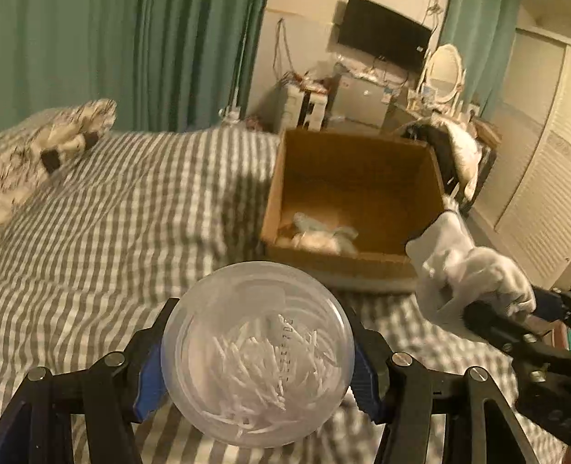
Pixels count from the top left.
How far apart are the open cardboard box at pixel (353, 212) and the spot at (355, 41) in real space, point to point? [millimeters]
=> They're about 1854 millimeters apart.
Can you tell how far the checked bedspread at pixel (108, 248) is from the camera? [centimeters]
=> It's about 31 centimeters away.
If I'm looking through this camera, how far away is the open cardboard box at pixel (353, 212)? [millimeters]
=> Maybe 414 millimeters.
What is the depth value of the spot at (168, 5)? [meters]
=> Its depth is about 1.38 meters.
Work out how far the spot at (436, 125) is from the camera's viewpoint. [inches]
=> Roughly 43 inches.
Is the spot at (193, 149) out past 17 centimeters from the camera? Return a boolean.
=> true
